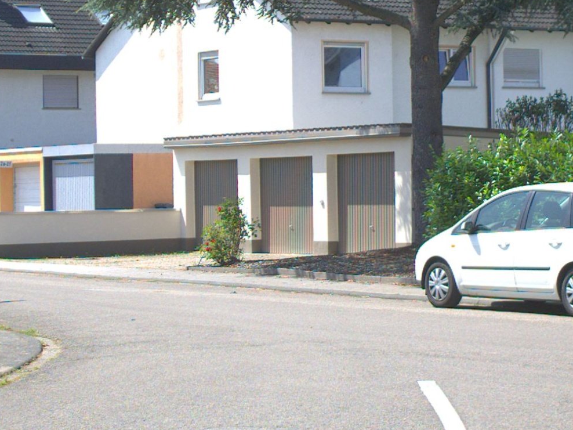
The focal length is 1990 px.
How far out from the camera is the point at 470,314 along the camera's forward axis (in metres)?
23.6

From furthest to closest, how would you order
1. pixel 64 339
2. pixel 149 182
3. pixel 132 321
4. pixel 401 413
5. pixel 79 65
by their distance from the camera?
pixel 79 65 > pixel 149 182 > pixel 132 321 > pixel 64 339 > pixel 401 413

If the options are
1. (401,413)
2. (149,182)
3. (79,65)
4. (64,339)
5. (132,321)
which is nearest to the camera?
(401,413)

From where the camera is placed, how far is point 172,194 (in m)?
51.7

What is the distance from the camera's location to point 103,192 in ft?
169

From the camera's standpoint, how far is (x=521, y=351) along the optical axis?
57.8 ft

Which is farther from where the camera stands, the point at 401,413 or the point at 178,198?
the point at 178,198

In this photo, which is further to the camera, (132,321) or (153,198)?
(153,198)

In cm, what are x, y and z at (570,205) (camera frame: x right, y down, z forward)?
(348, -12, 2447)

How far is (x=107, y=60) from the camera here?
7283cm

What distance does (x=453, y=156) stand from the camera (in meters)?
35.7

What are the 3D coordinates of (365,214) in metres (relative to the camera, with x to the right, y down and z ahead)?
(1.66, -0.01, 41.83)

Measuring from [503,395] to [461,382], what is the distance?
101cm

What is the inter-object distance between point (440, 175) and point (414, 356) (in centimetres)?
1809

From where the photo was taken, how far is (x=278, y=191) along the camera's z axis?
44.8 metres

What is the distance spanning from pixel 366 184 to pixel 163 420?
28.8 meters

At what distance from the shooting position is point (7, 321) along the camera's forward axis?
80.8 ft

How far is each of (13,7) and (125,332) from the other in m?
53.8

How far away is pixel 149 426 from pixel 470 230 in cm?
1312

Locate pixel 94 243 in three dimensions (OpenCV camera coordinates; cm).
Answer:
(-443, 65, 4583)

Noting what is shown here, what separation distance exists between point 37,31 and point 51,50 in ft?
5.30

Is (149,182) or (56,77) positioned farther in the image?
(56,77)

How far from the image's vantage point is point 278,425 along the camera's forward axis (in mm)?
12842
